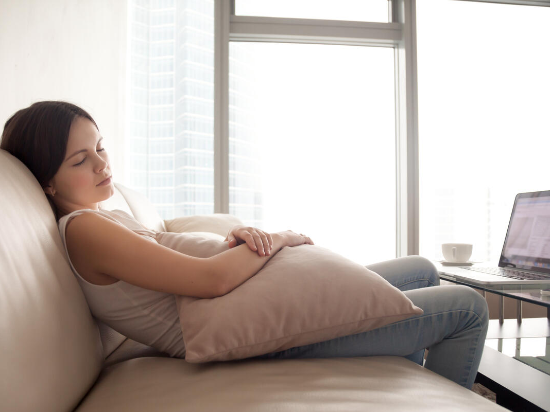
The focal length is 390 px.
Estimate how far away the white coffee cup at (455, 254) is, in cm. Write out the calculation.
Opposite edges: (441, 253), (472, 253)
Real size: about 13.2 cm
Size in pixels = 472 - 441 = 31 px
Depth = focal length * real size / size in pixels = 390 * 13.2 / 31 = 166.1 cm
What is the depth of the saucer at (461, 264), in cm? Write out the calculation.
Opposite edges: (436, 262), (481, 262)
Real size: about 19.0 cm
Size in pixels = 481 - 436 = 45 px
Depth = focal length * real size / size in pixels = 390 * 19.0 / 45 = 164.7 cm
